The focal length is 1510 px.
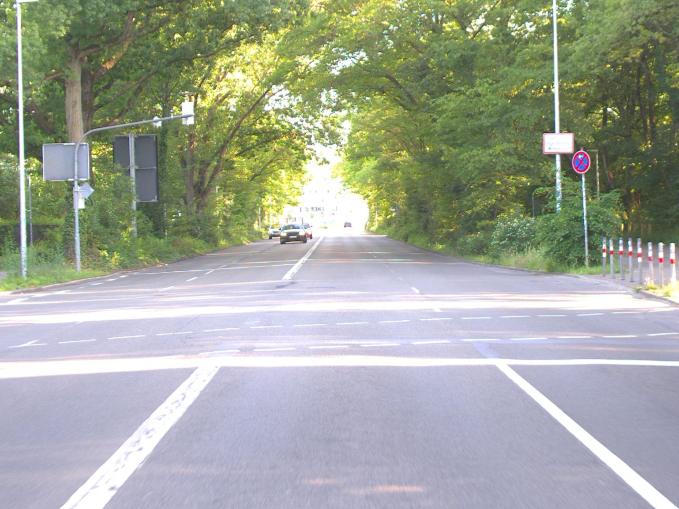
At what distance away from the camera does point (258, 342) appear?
1918 cm

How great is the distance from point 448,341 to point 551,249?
26.4 meters

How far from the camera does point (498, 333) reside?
2055 cm

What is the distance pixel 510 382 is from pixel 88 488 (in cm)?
662

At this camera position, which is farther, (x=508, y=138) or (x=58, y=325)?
(x=508, y=138)

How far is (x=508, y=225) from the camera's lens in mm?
58122

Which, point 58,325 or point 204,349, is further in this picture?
point 58,325

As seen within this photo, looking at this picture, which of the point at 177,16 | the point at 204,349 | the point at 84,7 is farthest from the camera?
the point at 177,16

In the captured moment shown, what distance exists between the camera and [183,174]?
78769 mm

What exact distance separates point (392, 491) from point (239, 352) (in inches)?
364

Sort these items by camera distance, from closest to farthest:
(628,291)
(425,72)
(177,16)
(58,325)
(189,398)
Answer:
(189,398), (58,325), (628,291), (177,16), (425,72)

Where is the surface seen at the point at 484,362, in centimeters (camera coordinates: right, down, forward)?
(157, 117, 1640)

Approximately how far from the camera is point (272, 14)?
61.5 m

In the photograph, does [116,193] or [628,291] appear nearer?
[628,291]

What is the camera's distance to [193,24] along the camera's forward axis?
62.1 m

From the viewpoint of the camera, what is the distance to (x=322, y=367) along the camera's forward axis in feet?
52.3

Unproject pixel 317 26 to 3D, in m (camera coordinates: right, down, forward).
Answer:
(-1.01, -10.34, 69.04)

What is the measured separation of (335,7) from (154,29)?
1154 cm

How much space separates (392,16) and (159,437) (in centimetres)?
5632

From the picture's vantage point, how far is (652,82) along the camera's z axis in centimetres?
7339

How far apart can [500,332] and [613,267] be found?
63.1ft

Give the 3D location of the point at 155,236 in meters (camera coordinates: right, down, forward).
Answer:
(-7.57, -0.74, 62.18)

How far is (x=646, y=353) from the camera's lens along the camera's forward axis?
690 inches
